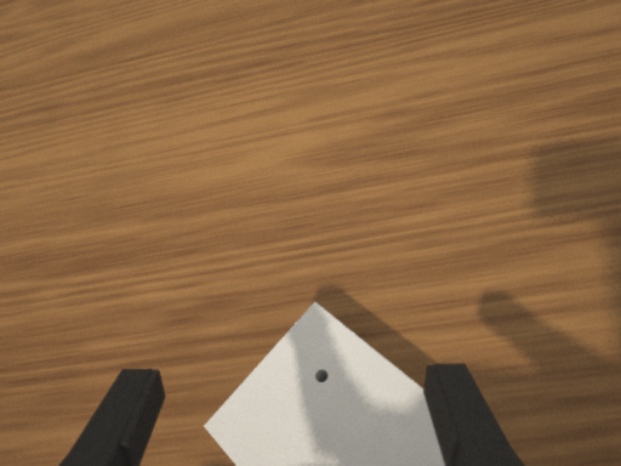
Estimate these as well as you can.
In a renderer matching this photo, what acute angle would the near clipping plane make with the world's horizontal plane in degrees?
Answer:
About 33 degrees.
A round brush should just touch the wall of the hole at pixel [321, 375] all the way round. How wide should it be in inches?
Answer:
About 0.2 in.
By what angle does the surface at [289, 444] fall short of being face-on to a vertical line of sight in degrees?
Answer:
About 0 degrees.
